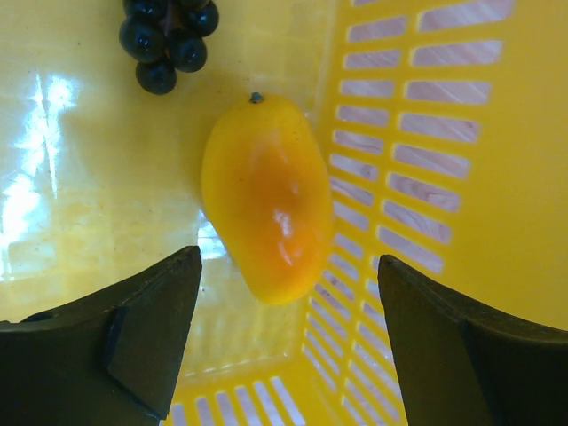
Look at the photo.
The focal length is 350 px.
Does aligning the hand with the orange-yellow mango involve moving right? No.
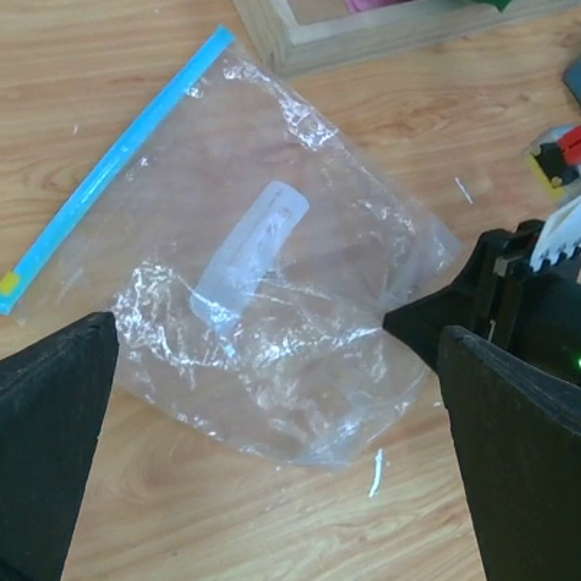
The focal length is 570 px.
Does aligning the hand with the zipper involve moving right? No.
